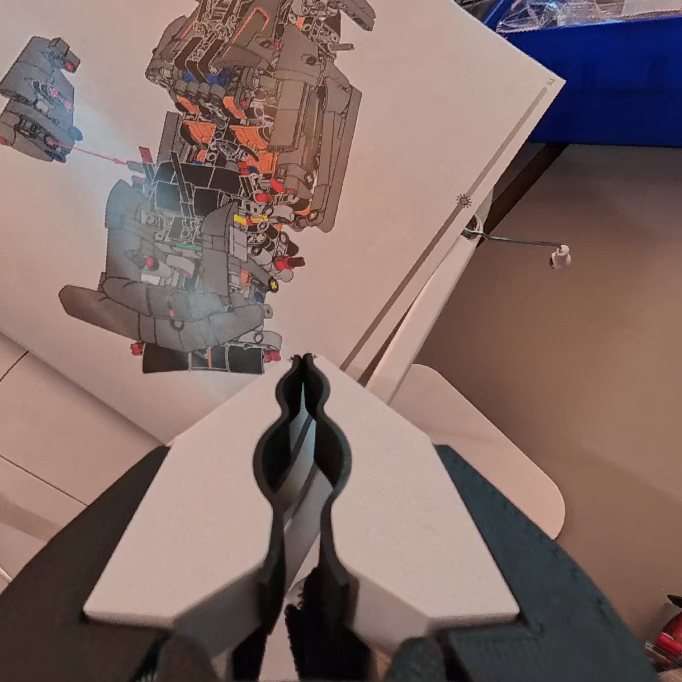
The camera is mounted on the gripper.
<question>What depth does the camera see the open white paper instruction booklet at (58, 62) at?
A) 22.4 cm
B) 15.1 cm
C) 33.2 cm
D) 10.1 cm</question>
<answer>B)</answer>
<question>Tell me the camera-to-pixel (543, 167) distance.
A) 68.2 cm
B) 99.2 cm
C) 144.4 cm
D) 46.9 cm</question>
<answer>D)</answer>
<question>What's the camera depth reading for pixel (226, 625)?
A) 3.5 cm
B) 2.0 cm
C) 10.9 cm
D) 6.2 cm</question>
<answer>D)</answer>
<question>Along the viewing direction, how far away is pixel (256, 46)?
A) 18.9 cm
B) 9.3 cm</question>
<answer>A)</answer>
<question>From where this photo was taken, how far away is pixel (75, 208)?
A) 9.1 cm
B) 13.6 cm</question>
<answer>B)</answer>
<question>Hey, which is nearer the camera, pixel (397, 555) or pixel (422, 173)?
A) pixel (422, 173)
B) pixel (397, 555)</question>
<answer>B)</answer>
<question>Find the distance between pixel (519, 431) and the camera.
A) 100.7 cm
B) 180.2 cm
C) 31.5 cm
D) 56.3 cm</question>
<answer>C)</answer>
